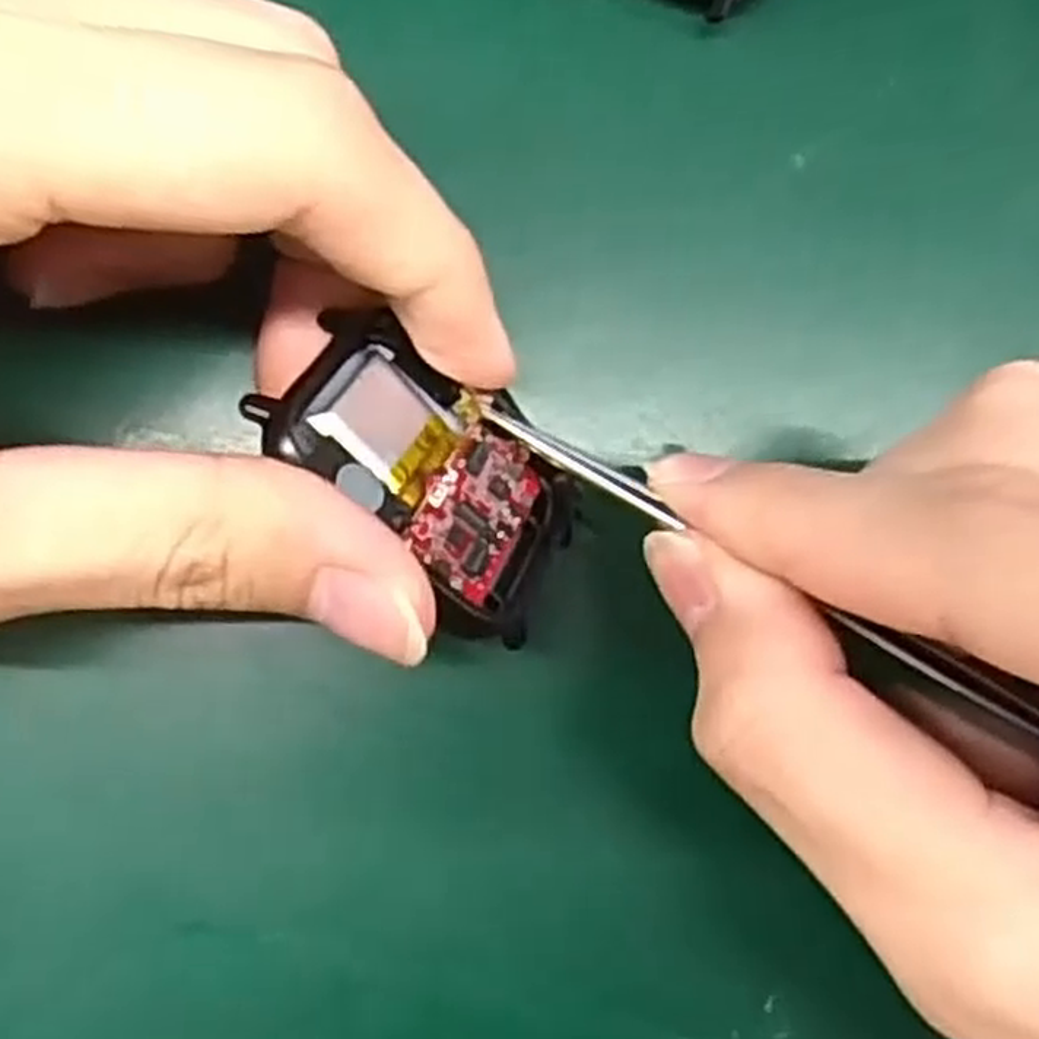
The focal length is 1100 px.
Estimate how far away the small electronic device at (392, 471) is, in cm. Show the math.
Endpoints: (254, 393), (521, 647)
Physical size ≈ 5.3 cm
Apparent size = √((521 - 254)² + (647 - 393)²) = 369 px
Distance = focal length × physical size / apparent size = 1100 × 5.3 / 369 = 15.8 cm
